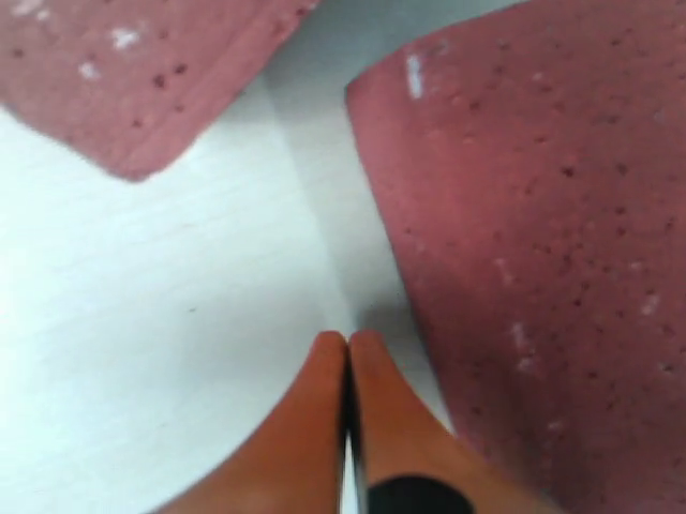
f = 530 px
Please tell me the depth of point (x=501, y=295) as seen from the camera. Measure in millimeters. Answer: Somewhere near 97 millimeters.
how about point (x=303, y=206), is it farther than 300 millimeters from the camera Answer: no
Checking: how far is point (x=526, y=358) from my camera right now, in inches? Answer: About 3.9 inches from the camera.
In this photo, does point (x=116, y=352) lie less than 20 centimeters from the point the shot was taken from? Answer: yes
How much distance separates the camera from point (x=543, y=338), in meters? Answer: I'd estimate 0.099 meters.
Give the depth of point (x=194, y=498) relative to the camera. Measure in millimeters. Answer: I'd estimate 60 millimeters.
